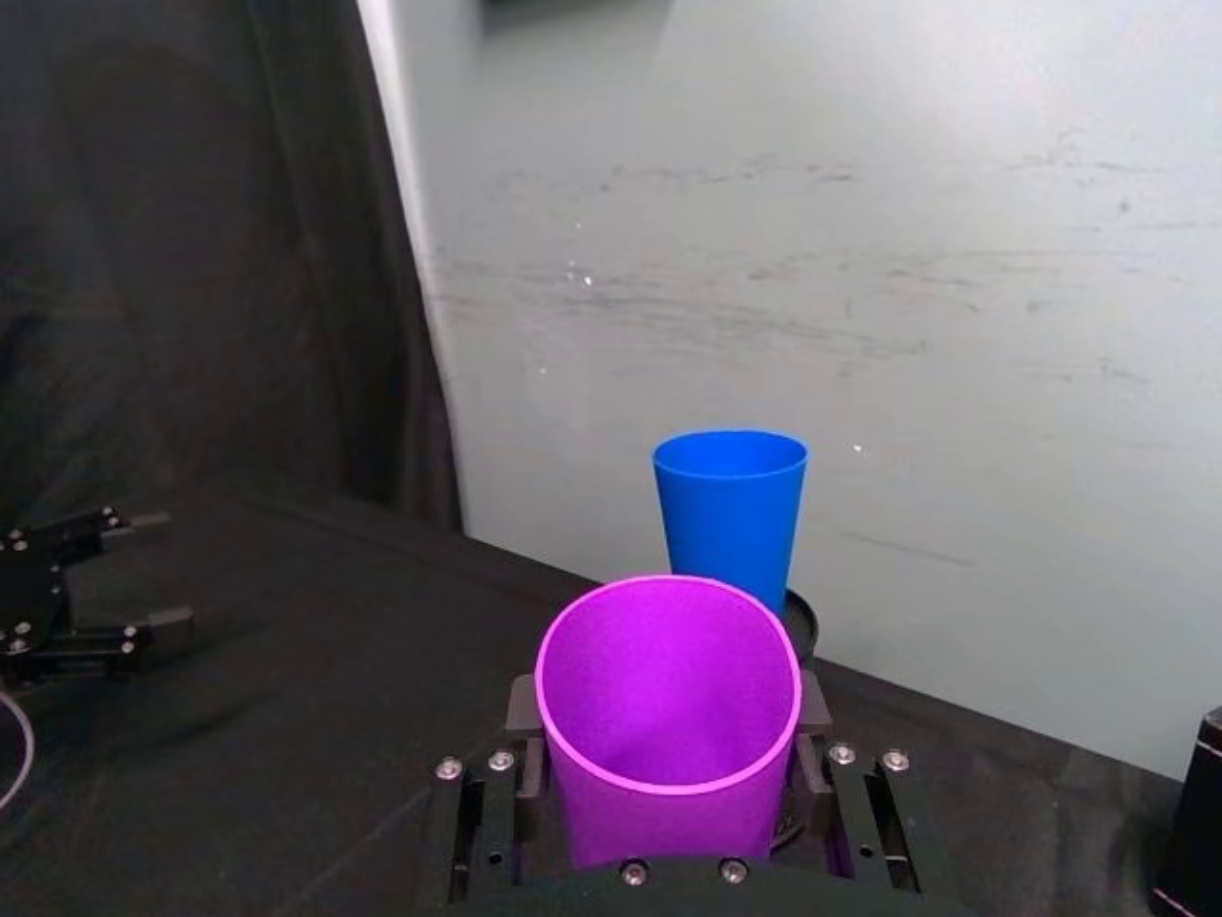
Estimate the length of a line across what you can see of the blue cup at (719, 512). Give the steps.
True span ≈ 5.4 cm
Opposite edges: (661, 503), (795, 525)
Apparent span = √((795 − 661)² + (525 − 503)²) = 136 px
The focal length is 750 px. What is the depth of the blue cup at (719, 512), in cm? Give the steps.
Depth = focal length × true span / apparent span = 750 × 5.4 / 136 = 29.8 cm
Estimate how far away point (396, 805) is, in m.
0.37
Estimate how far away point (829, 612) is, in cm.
77.3
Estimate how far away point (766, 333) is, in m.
0.72
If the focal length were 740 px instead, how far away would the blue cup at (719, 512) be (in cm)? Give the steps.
Depth = focal length × true span / apparent span = 740 × 5.4 / 136 = 29.4 cm
